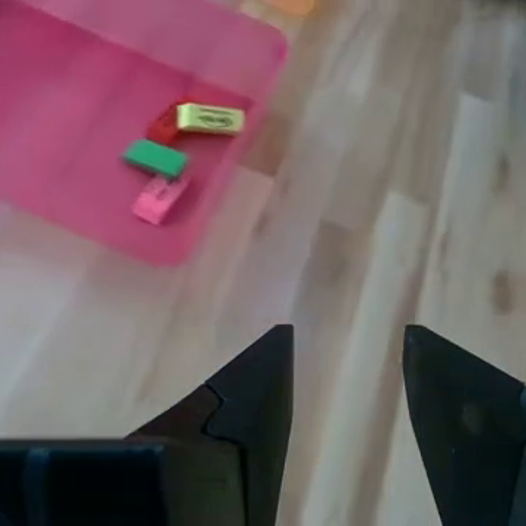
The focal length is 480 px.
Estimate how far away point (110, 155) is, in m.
0.348
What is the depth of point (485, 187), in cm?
41.7
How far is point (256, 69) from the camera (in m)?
0.379
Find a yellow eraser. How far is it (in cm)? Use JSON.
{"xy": [208, 119], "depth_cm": 37.0}
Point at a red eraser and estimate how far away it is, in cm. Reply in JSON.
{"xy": [158, 197], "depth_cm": 34.0}
